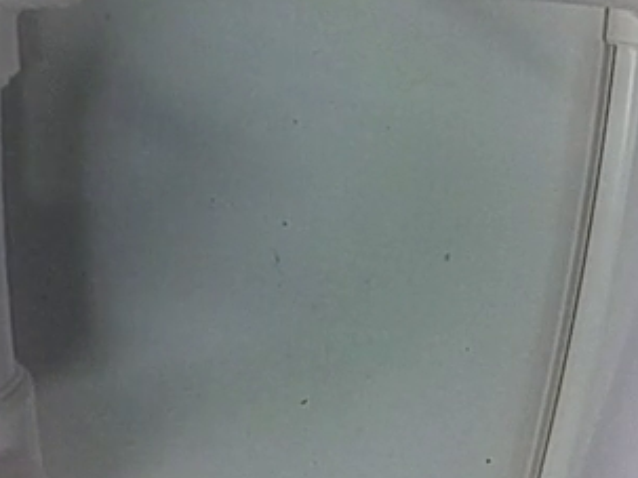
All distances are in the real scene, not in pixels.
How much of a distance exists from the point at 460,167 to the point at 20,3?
245 millimetres

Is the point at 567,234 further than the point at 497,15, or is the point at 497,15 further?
the point at 567,234

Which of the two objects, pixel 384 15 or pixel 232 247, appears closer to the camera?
pixel 232 247

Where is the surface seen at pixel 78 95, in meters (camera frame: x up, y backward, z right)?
(0.039, -0.192, -0.067)

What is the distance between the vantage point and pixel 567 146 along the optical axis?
1.407ft

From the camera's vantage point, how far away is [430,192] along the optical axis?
33.0 centimetres

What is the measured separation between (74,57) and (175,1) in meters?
0.037

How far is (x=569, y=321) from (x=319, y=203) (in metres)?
0.285

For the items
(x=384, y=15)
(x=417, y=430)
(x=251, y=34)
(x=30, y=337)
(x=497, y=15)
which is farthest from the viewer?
(x=417, y=430)

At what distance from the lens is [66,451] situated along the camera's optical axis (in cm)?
22.0

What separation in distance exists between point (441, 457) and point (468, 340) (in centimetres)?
7.5

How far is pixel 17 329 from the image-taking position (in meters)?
0.197

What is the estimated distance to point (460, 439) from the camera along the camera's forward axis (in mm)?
426

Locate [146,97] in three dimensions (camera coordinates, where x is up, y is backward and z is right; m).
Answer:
(0.041, -0.208, -0.051)

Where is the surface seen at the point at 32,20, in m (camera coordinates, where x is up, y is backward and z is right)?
(0.057, -0.175, -0.076)

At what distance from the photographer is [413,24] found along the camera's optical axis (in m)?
0.289

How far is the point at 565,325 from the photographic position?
49.2 centimetres

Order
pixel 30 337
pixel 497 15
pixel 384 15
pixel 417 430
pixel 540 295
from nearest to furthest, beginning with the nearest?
pixel 30 337
pixel 384 15
pixel 497 15
pixel 417 430
pixel 540 295

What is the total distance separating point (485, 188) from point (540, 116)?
0.208 feet

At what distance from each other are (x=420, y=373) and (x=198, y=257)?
169 millimetres

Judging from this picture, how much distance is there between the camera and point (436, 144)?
0.324 meters

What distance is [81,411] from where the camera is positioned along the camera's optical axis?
0.722ft

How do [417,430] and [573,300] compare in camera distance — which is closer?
[417,430]
